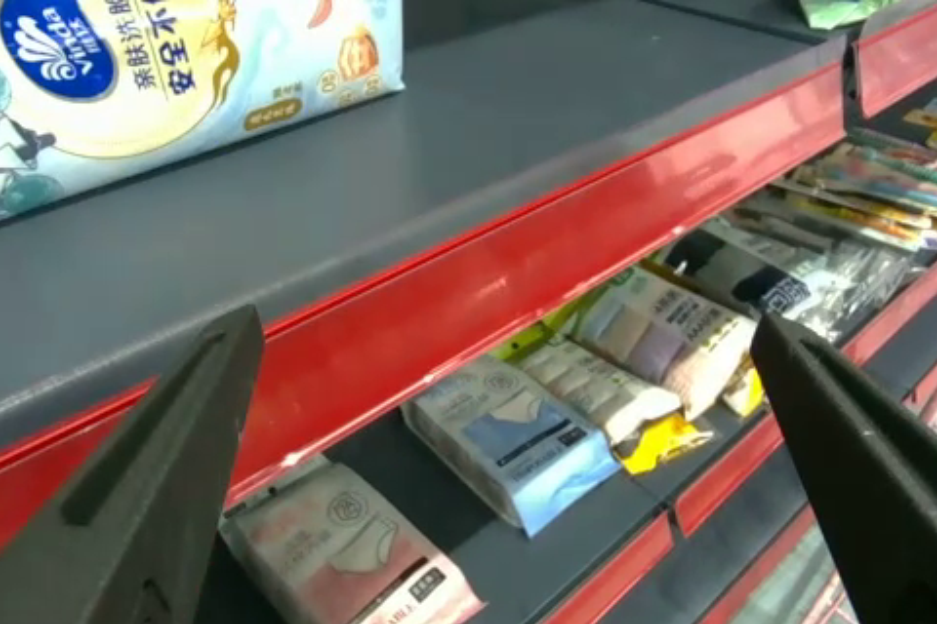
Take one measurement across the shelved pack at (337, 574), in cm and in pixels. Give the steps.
Real size ≈ 12.1 cm
Opposite edges: (286, 617), (405, 519)
Size in pixels = √((405 − 286)² + (617 − 519)²) = 154 px
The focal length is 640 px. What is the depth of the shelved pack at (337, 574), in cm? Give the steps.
Depth = focal length × real size ÷ size in pixels = 640 × 12.1 ÷ 154 = 50.3 cm
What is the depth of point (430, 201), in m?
0.211
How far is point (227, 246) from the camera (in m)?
0.197
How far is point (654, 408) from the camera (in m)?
0.653
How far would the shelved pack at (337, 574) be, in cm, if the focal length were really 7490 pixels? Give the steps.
Depth = focal length × real size ÷ size in pixels = 7490 × 12.1 ÷ 154 = 588.5 cm
